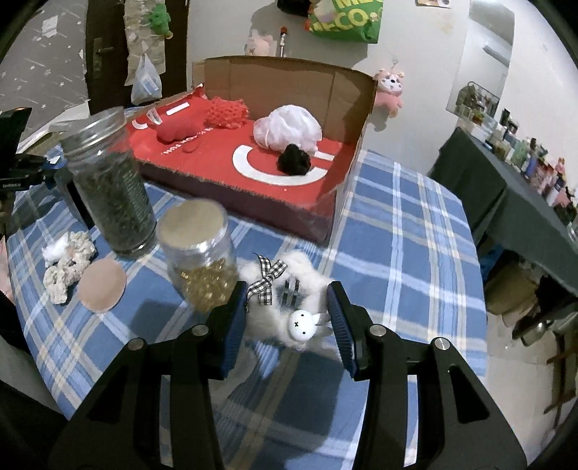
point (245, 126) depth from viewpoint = 38.8 cm
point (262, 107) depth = 39.1 cm
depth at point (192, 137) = 34.2 cm
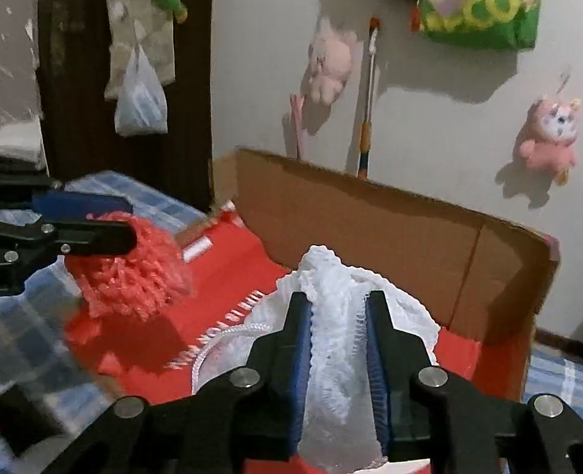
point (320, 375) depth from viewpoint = 11.0 cm
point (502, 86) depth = 94.2 cm
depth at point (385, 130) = 124.3 cm
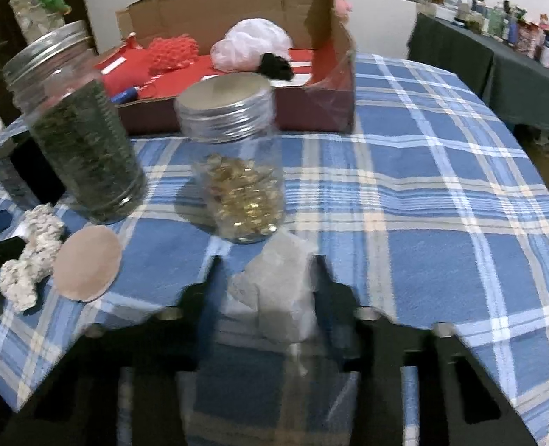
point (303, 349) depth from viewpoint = 10.2 cm
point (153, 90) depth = 29.2 cm
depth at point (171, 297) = 12.2 cm
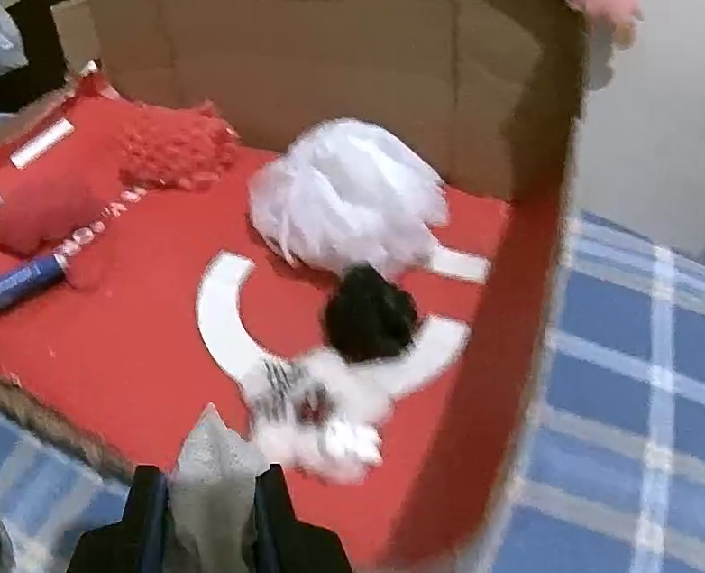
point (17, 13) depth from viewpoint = 122.0 cm
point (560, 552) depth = 18.0 cm
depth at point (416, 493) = 19.6 cm
